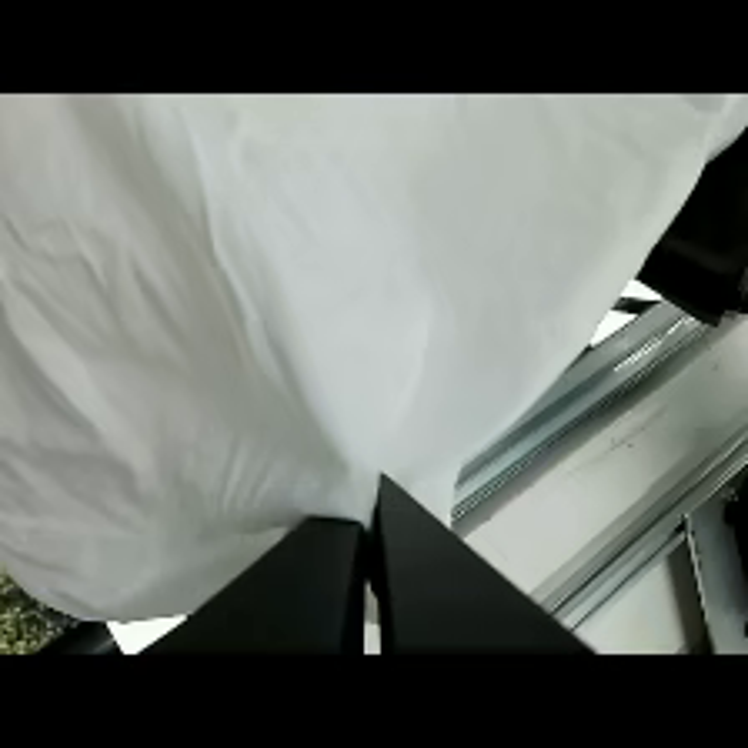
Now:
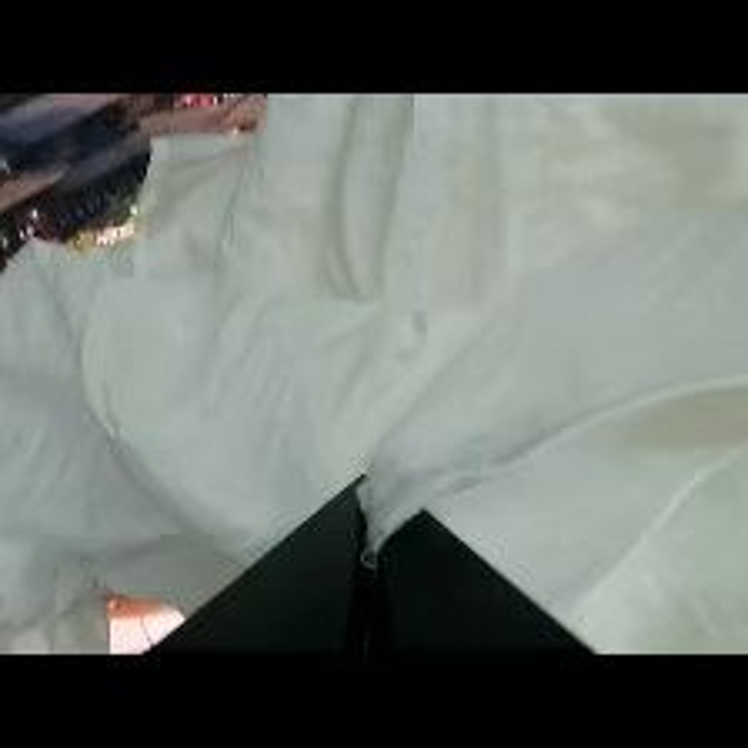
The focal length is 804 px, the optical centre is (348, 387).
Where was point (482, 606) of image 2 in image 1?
on the gripper
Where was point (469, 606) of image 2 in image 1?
on the gripper
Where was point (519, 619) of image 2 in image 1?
on the gripper
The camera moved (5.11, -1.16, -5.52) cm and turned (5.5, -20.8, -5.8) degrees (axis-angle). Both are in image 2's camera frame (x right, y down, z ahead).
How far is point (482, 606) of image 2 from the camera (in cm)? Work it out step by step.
Match in image 1: it moves with the camera, so can't triangulate
Depth: about 11.7 cm
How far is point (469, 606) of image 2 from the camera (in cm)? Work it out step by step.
Match in image 1: it moves with the camera, so can't triangulate
Depth: about 11.7 cm
